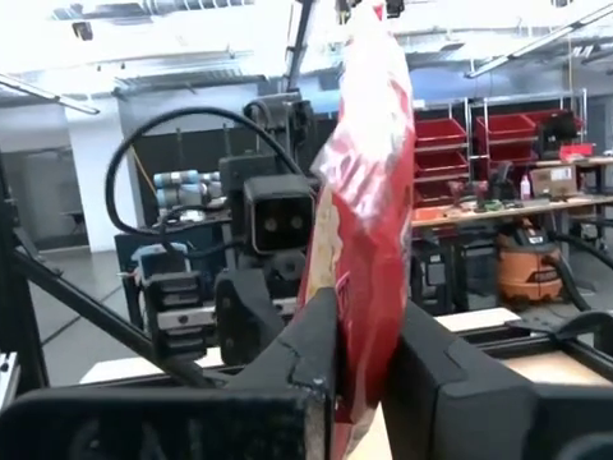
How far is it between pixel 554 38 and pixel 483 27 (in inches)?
29.84

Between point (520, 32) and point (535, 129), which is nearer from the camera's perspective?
point (535, 129)

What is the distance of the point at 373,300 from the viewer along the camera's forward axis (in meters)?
0.072

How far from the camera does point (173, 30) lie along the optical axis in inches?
155.67

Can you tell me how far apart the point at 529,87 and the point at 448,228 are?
2.132 metres

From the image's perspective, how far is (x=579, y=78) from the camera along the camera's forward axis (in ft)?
13.322

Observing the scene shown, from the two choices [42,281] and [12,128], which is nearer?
[42,281]

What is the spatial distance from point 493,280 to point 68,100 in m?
4.249

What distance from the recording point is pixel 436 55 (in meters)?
4.021

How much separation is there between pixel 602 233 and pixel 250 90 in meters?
3.589

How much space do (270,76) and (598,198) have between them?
3.250 m

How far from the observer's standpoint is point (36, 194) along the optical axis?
4.221 m

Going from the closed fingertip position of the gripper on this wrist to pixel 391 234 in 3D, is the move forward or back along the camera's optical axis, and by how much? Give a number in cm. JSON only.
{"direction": "back", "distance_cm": 3.9}

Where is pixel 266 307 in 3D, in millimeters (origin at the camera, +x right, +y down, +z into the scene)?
(-22, 42, 223)

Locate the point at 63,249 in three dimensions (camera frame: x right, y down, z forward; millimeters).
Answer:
(-2576, 209, 4351)

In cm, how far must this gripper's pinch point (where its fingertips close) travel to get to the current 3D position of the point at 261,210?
17.5

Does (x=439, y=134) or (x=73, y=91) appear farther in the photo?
(x=73, y=91)

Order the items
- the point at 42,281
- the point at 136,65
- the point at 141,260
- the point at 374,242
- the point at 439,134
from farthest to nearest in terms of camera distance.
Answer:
the point at 136,65
the point at 439,134
the point at 141,260
the point at 42,281
the point at 374,242

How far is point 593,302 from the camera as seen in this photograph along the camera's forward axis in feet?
8.516

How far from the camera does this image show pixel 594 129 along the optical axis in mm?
3830

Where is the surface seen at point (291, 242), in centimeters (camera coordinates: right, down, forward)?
(-1.0, 0.8, 28.4)

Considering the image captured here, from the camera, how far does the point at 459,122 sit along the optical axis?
12.199ft

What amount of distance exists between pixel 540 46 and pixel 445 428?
495.3 centimetres

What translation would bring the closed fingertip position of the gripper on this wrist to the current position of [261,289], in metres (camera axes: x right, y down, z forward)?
(-0.037, 0.015, 0.127)

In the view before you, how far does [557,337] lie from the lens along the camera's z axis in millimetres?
567

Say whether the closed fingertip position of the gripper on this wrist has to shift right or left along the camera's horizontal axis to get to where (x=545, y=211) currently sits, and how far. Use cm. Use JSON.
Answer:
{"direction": "right", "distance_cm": 162.3}

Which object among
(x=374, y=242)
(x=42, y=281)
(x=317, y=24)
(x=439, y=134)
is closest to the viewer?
(x=374, y=242)
